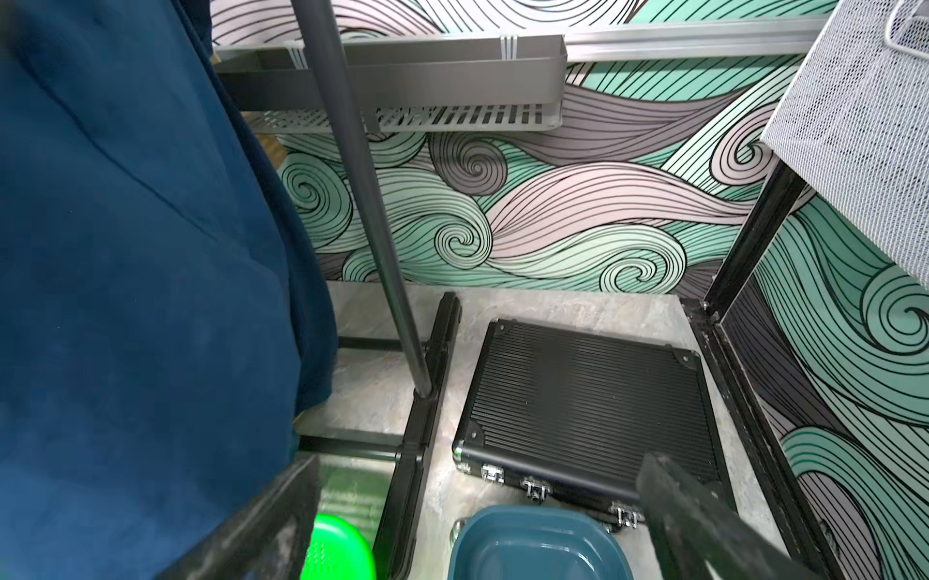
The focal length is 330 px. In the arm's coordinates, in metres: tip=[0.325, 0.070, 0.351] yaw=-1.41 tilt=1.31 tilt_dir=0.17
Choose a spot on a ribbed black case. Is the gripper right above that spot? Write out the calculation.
Ribbed black case: pixel (588, 396)
Spot straight below the gripper: below the image
Offset right in the image: about 0.134 m
Offset up in the image: about 0.188 m
Image right, in the arm's axes = (cos(yaw), sin(yaw)) = (cos(-1.41), sin(-1.41)) = (0.160, -0.987)
Image up, in the arm's axes = (-sin(yaw), cos(yaw)) = (0.987, 0.160)
Move = offset right * image right + offset up * image up = 0.134 * (0.160, -0.987) + 0.188 * (0.987, 0.160) = (0.207, -0.102) m
Target = tip + move = (0.325, 0.070) + (0.207, -0.102) = (0.532, -0.032) m
Distance to move = sqrt(0.207^2 + (-0.102)^2) = 0.231 m
Lined up (within 0.02 m)? 0.231 >= 0.02, so no
